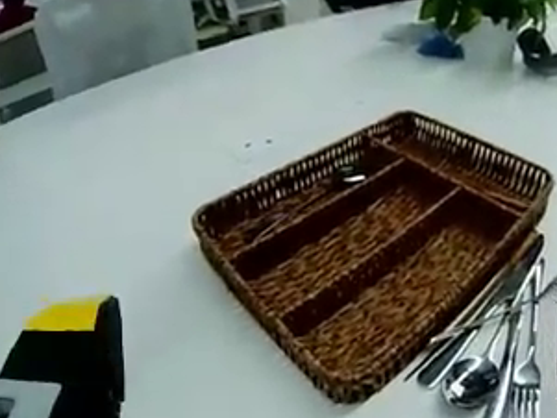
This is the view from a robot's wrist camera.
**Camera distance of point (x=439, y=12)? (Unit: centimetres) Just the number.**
69.7

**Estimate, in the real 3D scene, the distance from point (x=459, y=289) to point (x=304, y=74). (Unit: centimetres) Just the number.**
64.1

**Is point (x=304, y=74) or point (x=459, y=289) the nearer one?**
point (x=459, y=289)

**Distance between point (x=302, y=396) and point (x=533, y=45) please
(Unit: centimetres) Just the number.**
86.1

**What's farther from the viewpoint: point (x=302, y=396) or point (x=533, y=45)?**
point (x=533, y=45)

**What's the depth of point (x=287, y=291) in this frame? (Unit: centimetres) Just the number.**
37.8

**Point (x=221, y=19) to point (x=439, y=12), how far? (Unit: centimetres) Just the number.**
253.7

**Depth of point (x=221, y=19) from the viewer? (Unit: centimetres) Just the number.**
283.7

